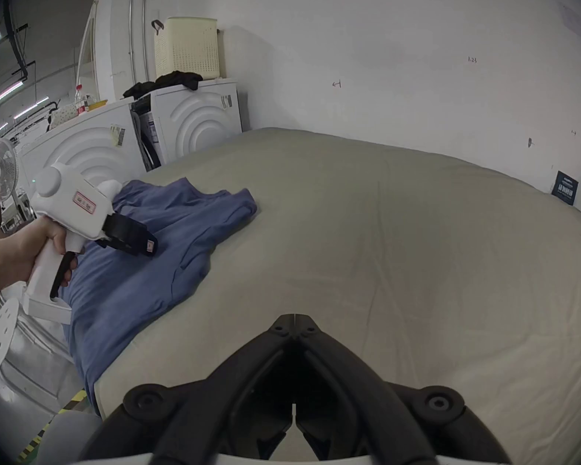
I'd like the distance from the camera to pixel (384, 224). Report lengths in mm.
330 mm.

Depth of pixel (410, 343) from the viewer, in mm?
172 mm.

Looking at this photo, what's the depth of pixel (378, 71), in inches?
28.1 in.

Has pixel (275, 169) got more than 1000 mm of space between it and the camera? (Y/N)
N.

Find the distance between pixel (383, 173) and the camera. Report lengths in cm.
51.2 cm.

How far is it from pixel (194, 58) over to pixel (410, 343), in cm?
153.9 cm.

